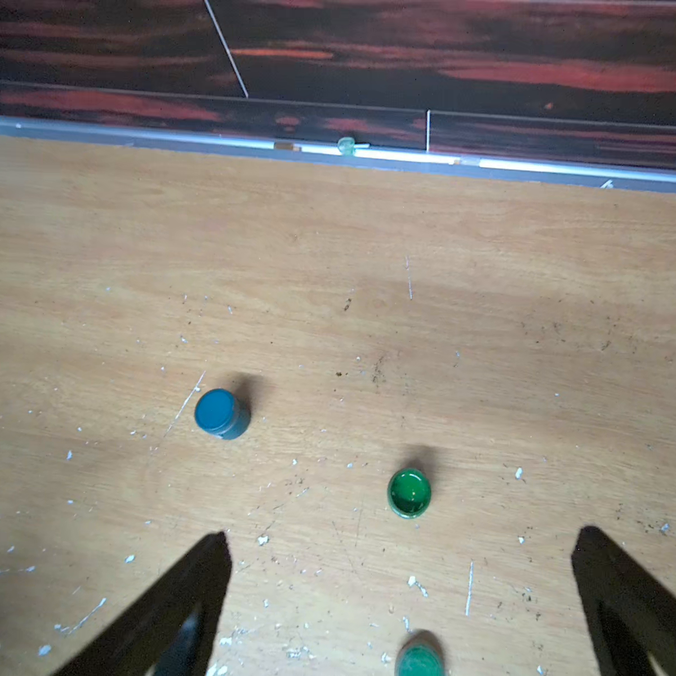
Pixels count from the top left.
A grasp on the open green paint jar at pixel <409, 493> requires a jaw opening of about 1.3 inches.
